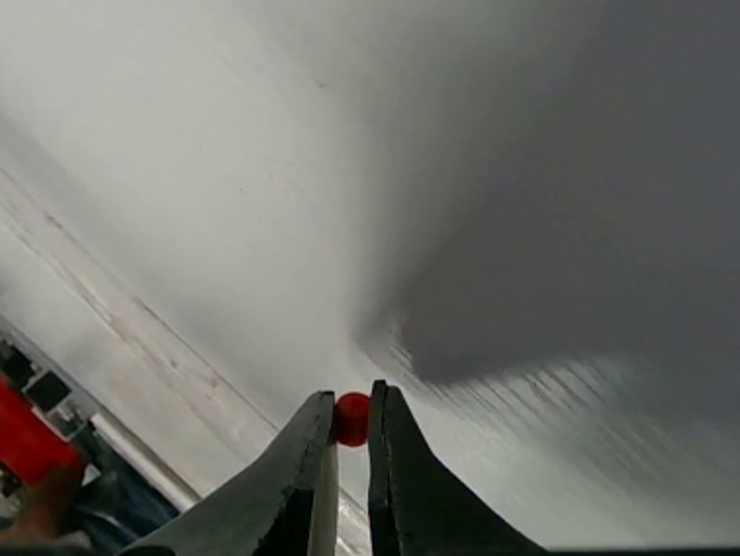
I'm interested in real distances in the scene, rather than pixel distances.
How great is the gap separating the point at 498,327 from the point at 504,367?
1.0 cm

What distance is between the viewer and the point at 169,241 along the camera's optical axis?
0.19 metres

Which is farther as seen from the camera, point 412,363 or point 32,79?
point 32,79

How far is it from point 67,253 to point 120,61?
0.16 metres

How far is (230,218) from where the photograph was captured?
6.08 inches

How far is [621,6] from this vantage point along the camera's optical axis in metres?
0.06

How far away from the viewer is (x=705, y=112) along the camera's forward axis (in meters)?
0.07

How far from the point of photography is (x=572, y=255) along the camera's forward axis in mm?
91

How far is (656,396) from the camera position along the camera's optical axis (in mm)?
100

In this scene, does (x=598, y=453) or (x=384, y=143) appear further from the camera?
(x=598, y=453)

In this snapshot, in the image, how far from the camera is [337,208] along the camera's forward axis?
0.401 ft

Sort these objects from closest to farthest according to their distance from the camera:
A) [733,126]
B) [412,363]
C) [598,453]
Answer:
[733,126] → [598,453] → [412,363]

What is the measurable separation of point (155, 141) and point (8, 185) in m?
0.14

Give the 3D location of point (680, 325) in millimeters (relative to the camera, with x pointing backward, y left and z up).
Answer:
(-87, -35, -5)

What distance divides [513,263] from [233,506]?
46 millimetres

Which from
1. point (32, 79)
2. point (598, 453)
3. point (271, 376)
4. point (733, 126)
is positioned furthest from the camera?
point (271, 376)

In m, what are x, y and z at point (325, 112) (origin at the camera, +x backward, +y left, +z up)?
(-0.105, 0.006, 0.022)

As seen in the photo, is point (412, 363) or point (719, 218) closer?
point (719, 218)

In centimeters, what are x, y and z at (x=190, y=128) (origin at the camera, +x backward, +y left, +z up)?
(-13.7, 3.1, 2.6)

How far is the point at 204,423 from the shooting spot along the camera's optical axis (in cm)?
33.9

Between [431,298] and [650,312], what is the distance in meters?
0.04

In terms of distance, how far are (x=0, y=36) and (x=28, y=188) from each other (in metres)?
0.09

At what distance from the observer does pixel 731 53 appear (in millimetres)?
61
